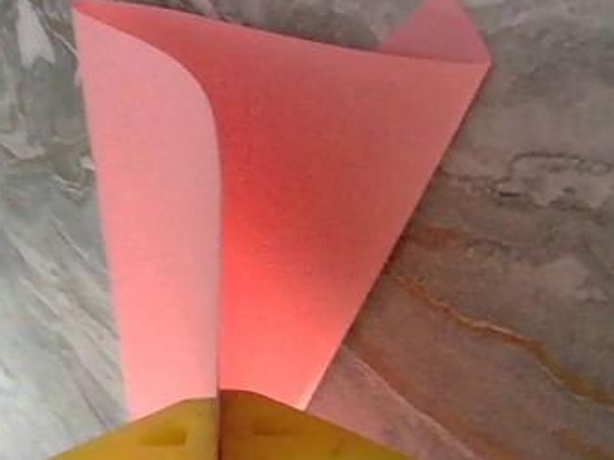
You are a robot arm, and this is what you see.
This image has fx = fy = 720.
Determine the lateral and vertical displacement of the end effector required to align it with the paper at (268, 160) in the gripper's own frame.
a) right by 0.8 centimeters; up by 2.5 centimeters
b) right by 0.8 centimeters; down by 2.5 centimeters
a) right by 0.8 centimeters; up by 2.5 centimeters
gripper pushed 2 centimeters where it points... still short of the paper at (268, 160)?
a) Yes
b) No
a) Yes
